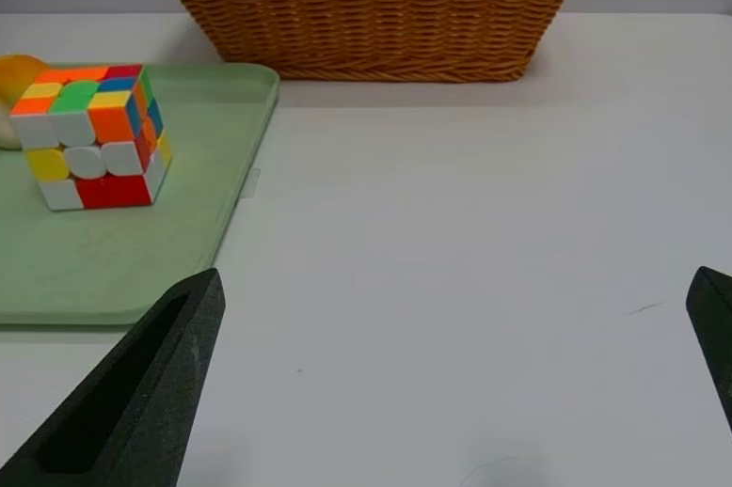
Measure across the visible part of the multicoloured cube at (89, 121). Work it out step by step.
True span ≈ 7.5 cm
Endpoints: (86, 66), (95, 208)
Span in pixels = √((95 − 86)² + (208 − 66)²) = 142 px
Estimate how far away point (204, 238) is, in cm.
30.9
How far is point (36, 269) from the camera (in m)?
0.291
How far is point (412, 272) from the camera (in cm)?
29.2
